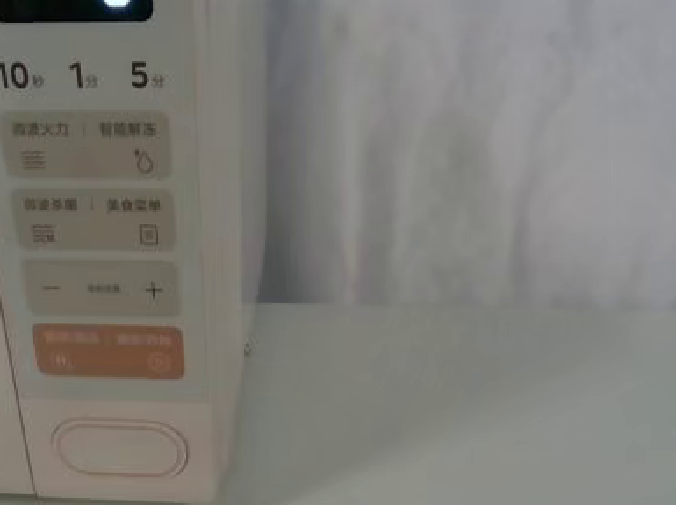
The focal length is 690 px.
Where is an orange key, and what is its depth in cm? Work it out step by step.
Location: (113, 353)
Edge pixels: (35, 349), (182, 352)
Apparent size = √((182 - 35)² + (352 - 349)²) = 147 px
Actual size ≈ 5.8 cm
Depth = focal length × actual size / apparent size = 690 × 5.8 / 147 = 27.2 cm
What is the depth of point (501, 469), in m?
0.35
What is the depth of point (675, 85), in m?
0.51
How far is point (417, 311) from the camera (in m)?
0.52
